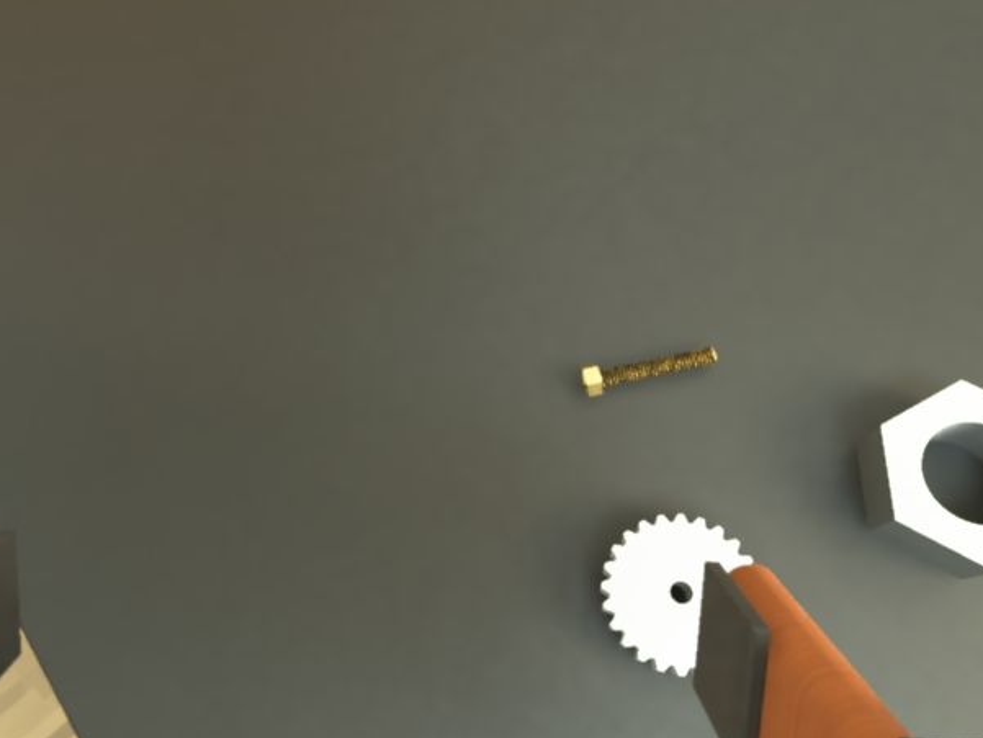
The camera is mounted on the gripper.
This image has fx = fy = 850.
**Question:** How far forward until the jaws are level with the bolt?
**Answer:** 11.5 centimetres

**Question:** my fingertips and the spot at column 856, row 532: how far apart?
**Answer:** 15.2 centimetres

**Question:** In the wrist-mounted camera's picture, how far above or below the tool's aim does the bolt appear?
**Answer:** up by 1.1 centimetres

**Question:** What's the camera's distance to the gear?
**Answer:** 20.6 centimetres

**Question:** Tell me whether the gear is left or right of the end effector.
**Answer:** right

